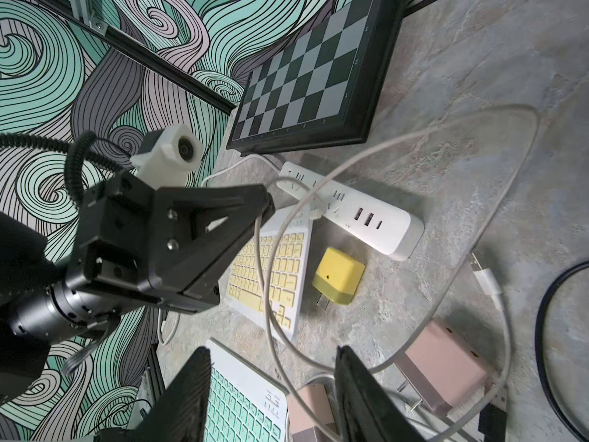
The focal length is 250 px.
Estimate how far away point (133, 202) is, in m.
0.164
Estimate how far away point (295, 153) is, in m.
0.412
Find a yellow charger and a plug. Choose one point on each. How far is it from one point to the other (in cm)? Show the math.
Yellow charger: at (338, 275), depth ≈ 25.4 cm
Plug: at (316, 211), depth ≈ 29.1 cm
Gap in the image plane ≈ 6.3 cm
Depth gap = 29.1 - 25.4 = 3.7 cm
Total distance = √(gap in the image plane² + depth gap²) = √(6.3² + 3.7²) = 7.3 cm
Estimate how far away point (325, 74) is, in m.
0.338
